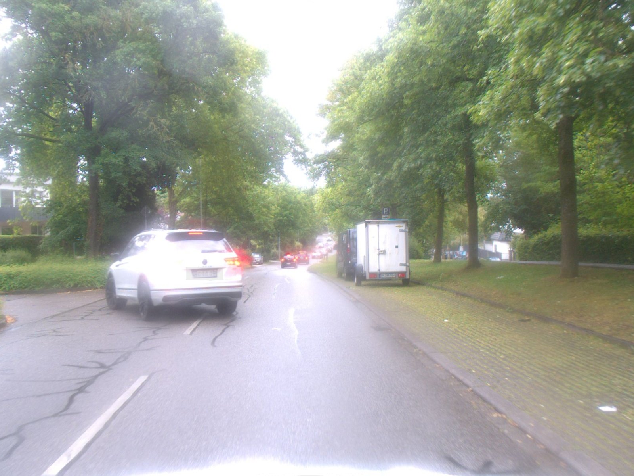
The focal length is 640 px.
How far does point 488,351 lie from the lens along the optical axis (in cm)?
851

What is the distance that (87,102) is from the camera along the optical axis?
85.8ft

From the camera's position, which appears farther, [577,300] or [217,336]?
[577,300]

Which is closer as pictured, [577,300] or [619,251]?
[577,300]

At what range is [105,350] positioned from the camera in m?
8.72

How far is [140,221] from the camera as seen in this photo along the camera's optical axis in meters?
31.8

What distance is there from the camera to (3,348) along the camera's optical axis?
941cm

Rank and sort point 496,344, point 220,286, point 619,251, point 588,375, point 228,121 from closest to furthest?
point 588,375, point 496,344, point 220,286, point 619,251, point 228,121

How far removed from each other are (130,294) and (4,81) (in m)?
15.0

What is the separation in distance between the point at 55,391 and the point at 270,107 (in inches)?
962

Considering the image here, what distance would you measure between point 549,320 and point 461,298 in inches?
175

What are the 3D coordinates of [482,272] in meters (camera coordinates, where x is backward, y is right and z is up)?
(-20.06, 5.16, -1.03)

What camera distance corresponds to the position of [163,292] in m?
11.2

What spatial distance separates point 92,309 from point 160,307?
4.37m

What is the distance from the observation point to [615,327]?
9.38m

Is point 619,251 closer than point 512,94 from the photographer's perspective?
No

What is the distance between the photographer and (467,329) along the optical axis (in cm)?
1045

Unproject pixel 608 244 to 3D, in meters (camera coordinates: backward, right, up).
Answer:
(-21.32, 9.65, -0.21)

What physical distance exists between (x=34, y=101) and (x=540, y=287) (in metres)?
20.5

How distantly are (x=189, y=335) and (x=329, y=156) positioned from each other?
3536 centimetres

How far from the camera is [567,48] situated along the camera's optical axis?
22.4 ft

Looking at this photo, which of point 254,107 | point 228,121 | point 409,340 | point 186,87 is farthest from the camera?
point 254,107

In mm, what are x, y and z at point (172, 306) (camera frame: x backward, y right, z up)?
(-11665, -2647, -1190)
